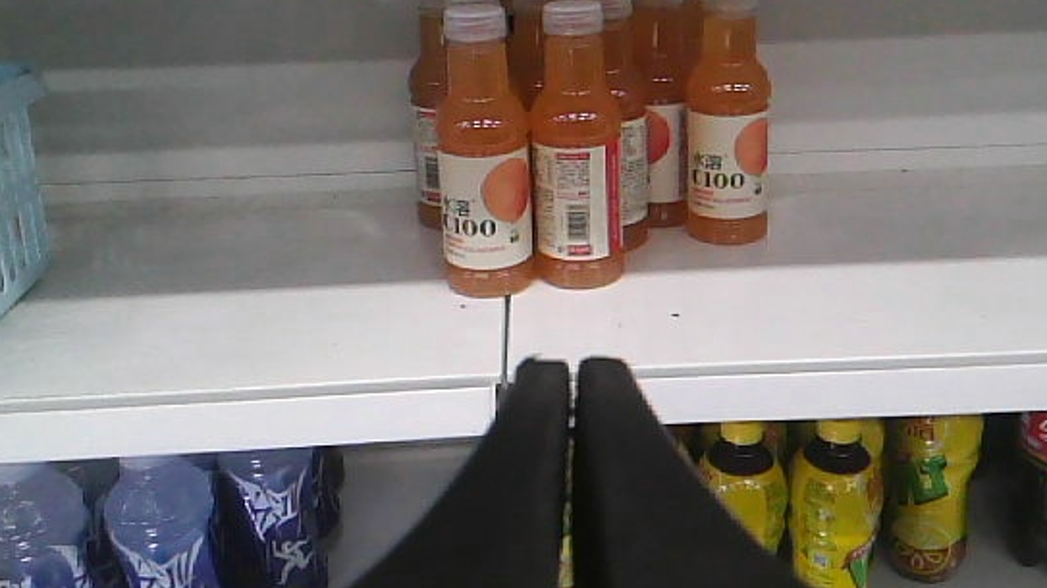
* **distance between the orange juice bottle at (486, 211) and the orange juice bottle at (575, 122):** 8 cm
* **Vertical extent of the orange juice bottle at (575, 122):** 19 cm
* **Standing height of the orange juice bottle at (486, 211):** 19 cm
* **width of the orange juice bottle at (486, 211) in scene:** 6 cm
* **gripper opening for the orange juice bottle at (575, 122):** 6 cm
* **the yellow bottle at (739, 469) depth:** 68 cm
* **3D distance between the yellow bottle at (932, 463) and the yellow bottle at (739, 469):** 19 cm
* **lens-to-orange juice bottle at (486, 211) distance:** 64 cm
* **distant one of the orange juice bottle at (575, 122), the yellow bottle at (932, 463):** The yellow bottle
